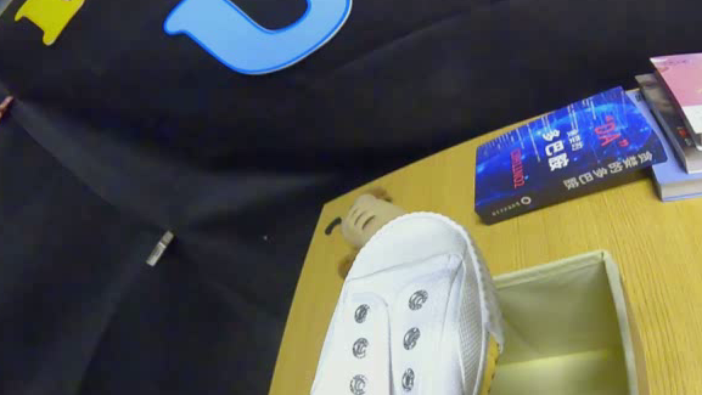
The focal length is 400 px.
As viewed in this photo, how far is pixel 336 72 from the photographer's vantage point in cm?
74.7

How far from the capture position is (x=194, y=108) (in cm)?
83.4

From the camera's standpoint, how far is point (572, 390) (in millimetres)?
276

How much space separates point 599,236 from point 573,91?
0.417 meters

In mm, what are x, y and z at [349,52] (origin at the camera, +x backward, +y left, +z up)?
(-714, 18, 317)

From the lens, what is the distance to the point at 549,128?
537 millimetres

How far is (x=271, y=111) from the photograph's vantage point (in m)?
0.825

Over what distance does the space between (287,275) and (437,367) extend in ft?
3.218

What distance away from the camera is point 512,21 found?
61.0 centimetres

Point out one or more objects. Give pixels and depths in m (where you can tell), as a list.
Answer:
- fabric box (633, 391)
- white canvas shoe (396, 367): 0.138 m

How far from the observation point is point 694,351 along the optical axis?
230mm

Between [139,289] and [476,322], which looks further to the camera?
[139,289]

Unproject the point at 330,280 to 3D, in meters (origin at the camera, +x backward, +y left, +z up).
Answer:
(-0.716, 0.040, -0.170)

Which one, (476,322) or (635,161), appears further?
(635,161)

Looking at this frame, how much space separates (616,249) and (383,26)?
0.569 m

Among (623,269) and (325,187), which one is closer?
(623,269)

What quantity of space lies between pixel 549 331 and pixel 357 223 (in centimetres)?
42.0

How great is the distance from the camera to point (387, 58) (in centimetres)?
71.0
